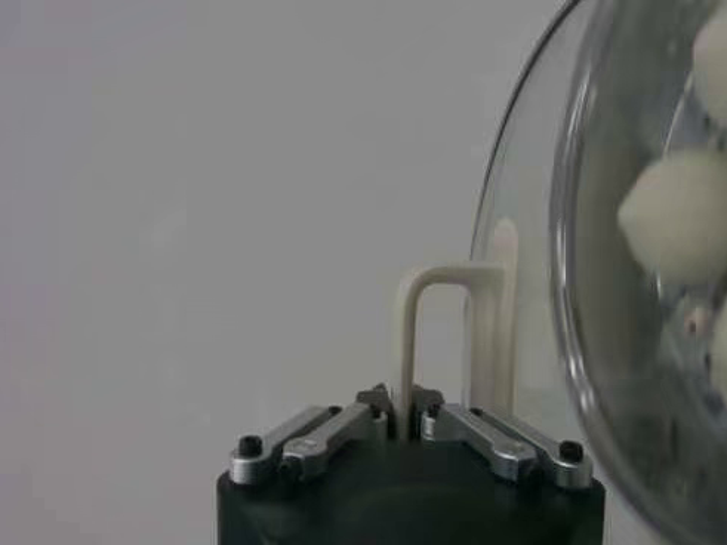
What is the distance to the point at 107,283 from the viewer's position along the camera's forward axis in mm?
525

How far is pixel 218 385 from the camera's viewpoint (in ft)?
1.715

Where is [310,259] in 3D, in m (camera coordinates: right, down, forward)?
(-0.056, -0.013, 0.517)

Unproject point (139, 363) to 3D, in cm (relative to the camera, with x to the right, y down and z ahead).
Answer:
(-23.9, 9.7, 52.5)

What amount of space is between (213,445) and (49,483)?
18.6 centimetres

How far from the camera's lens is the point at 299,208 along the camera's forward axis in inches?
20.30

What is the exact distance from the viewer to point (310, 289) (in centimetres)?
51.7

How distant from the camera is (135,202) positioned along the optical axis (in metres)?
0.521

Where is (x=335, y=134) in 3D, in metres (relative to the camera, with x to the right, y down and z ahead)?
(-0.029, -0.145, 0.512)

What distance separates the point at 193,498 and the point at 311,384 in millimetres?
179

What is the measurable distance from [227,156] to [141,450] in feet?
1.076

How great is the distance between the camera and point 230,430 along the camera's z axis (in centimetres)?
52.4

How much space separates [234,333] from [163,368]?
0.085m

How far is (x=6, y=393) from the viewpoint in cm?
53.2

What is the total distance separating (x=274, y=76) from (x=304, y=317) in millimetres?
254

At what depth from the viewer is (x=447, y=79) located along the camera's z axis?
50.9cm

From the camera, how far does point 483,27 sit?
50.8 cm

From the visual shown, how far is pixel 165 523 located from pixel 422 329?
348 mm
